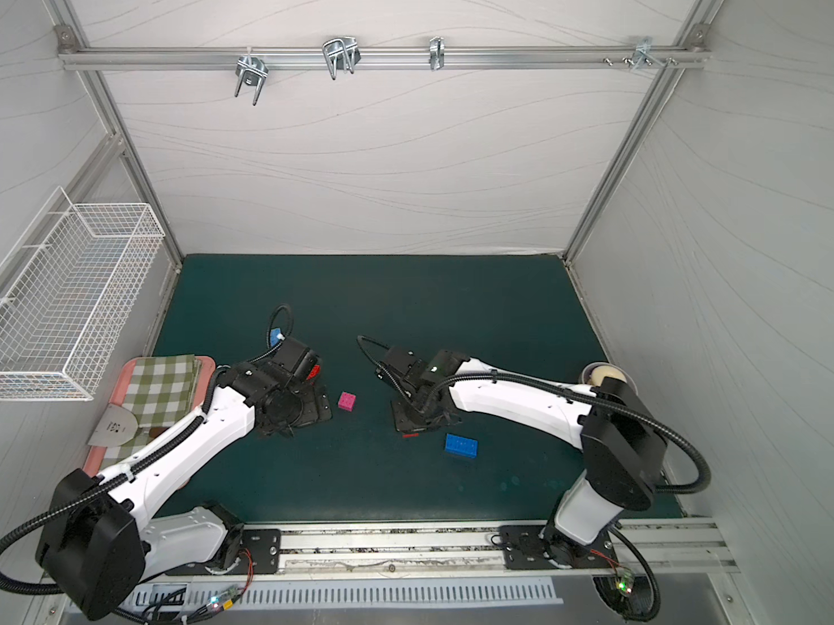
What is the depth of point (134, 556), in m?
0.415
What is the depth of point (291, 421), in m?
0.704
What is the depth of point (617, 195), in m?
1.081
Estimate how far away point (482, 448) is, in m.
0.856
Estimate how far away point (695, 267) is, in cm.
82.5
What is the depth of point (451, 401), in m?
0.601
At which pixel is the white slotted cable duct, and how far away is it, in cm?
(205, 595), 71.0 cm
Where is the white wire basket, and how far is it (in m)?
(92, 263), 0.778 m
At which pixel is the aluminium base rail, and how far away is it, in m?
(394, 548), 0.765 m
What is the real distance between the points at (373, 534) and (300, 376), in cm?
36.3
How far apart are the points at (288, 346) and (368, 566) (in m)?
0.433
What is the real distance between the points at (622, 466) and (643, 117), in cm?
83.5
